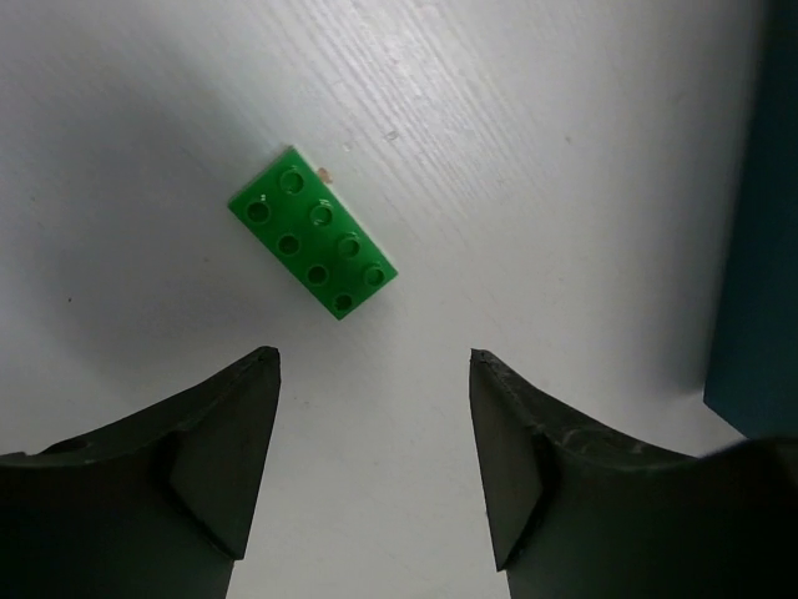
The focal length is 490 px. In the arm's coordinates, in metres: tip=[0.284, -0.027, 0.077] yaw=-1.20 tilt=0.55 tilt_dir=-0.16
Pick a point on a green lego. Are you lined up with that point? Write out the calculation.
Green lego: pixel (316, 250)
Going straight down, the gripper lands at: (337, 294)
Error right in the picture ≈ -0.008 m
Error up in the picture ≈ 0.019 m
Picture right, in the arm's axes = (cos(yaw), sin(yaw)) = (cos(-1.20), sin(-1.20)) = (0.362, -0.932)
Picture up, in the arm's axes = (-sin(yaw), cos(yaw)) = (0.932, 0.362)
Move = error right × picture right + error up × picture up = -0.008 × (0.362, -0.932) + 0.019 × (0.932, 0.362) = (0.015, 0.014) m
New position = tip + move = (0.284, -0.027) + (0.015, 0.014) = (0.299, -0.013) m
Distance to move = √(0.015² + 0.014²) = 0.021 m
Lined up (within 0.02 m)? 0.021 ≥ 0.02, so no
